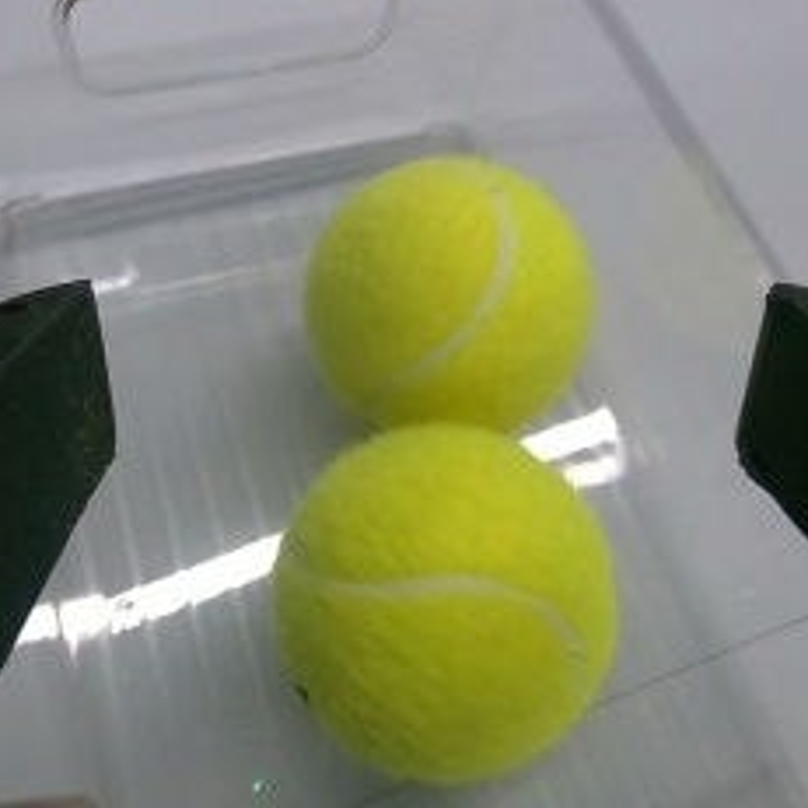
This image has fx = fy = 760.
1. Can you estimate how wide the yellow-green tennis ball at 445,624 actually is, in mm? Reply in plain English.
The real width of the yellow-green tennis ball at 445,624 is roughly 62 millimetres.
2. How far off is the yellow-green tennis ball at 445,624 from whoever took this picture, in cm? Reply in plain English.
From the viewpoint of this photo, the yellow-green tennis ball at 445,624 is 12.5 centimetres away.
